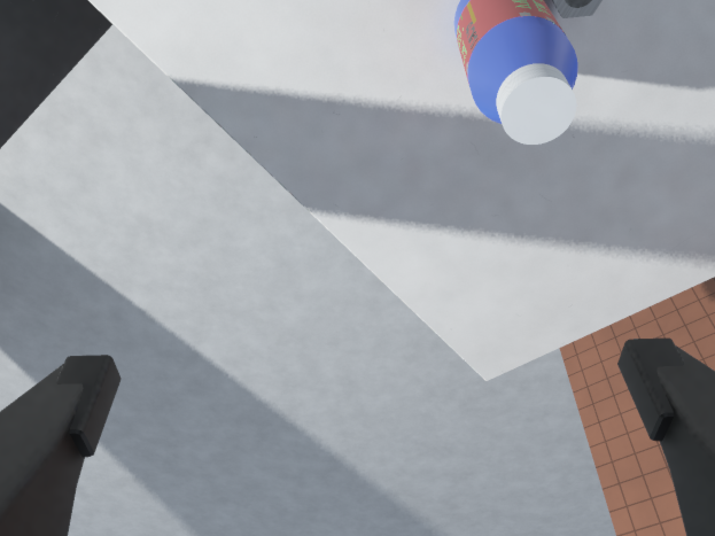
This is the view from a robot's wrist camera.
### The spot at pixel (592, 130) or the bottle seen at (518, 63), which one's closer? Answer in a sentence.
It's the bottle seen at (518, 63).

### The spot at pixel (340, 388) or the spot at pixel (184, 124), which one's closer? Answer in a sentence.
It's the spot at pixel (184, 124).

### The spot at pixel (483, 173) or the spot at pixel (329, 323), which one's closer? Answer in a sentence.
It's the spot at pixel (483, 173).

